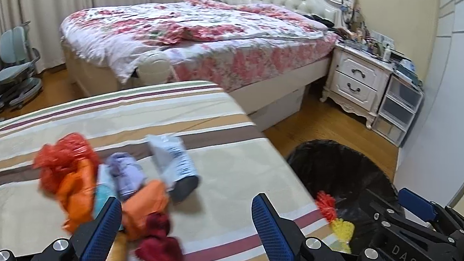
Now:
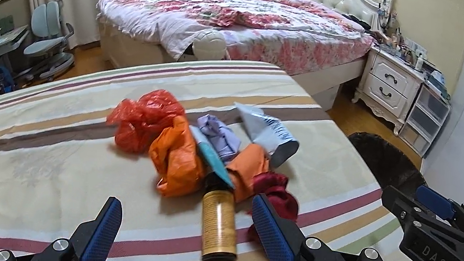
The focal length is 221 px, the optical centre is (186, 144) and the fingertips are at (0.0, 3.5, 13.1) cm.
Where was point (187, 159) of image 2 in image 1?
[83, 202]
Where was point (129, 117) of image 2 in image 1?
[47, 162]
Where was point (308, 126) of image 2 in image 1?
[232, 149]
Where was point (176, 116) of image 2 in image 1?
[82, 160]
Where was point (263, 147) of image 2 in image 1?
[164, 183]
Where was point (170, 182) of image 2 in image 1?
[71, 223]
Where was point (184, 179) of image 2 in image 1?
[81, 220]
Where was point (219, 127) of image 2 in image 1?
[125, 166]
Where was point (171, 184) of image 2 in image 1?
[72, 225]
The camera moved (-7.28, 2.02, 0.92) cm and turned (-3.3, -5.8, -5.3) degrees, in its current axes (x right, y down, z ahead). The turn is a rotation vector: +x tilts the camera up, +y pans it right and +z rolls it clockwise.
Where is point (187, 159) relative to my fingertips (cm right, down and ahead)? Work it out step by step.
Same point in image 1: (83, 202)
Lens distortion: too large to triangulate
Depth by eye ≈ 16.5 cm
Right of the camera = (x − centre x) × depth ÷ focal length = (187 − 186) × 16.5 ÷ 221 = 0.1 cm
Down from the camera = (y − centre y) × depth ÷ focal length = (159 − 144) × 16.5 ÷ 221 = 1.1 cm
Offset = (right, down, depth) − fingertips = (0.1, 1.1, 16.5) − (0.0, 3.5, 13.1) = (0.1, -2.4, 3.4) cm
Would the fingertips close on that exact spot? no
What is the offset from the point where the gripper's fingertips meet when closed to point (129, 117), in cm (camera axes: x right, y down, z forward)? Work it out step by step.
Same point in image 1: (47, 162)
Lens distortion: too large to triangulate
Depth by eye ≈ 20.4 cm
Right of the camera = (x − centre x) × depth ÷ focal length = (129 − 186) × 20.4 ÷ 221 = -5.3 cm
Down from the camera = (y − centre y) × depth ÷ focal length = (117 − 144) × 20.4 ÷ 221 = -2.5 cm
Offset = (right, down, depth) − fingertips = (-5.3, -2.5, 20.4) − (0.0, 3.5, 13.1) = (-5.3, -6.0, 7.3) cm
Would the fingertips close on that exact spot? no
